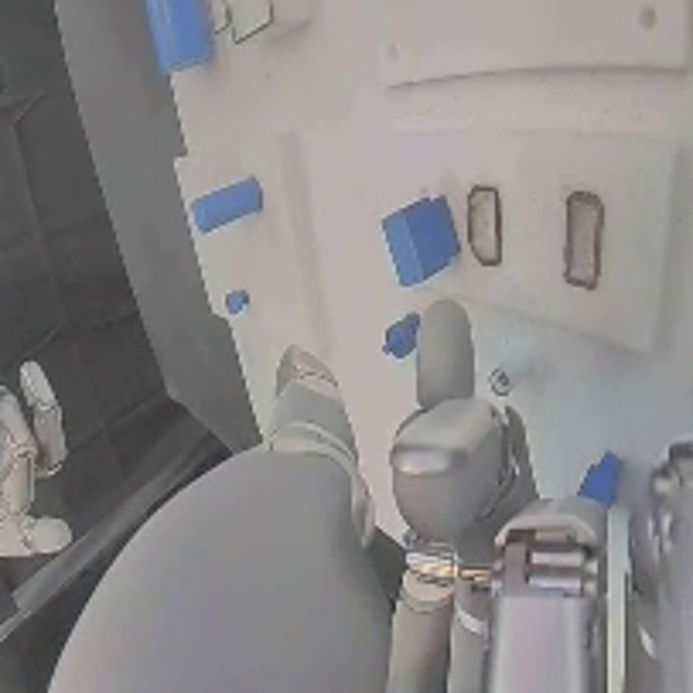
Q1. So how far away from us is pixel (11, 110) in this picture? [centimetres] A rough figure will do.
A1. 85 centimetres from the camera.

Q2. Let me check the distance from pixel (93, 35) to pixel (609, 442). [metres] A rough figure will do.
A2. 0.57 metres

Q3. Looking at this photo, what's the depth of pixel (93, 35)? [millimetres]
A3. The camera is 446 millimetres from pixel (93, 35).

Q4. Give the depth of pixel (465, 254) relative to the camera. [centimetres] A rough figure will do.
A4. About 17 centimetres from the camera.

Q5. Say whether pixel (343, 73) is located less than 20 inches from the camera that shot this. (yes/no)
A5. yes

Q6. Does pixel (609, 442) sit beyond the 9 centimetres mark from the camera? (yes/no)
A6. yes

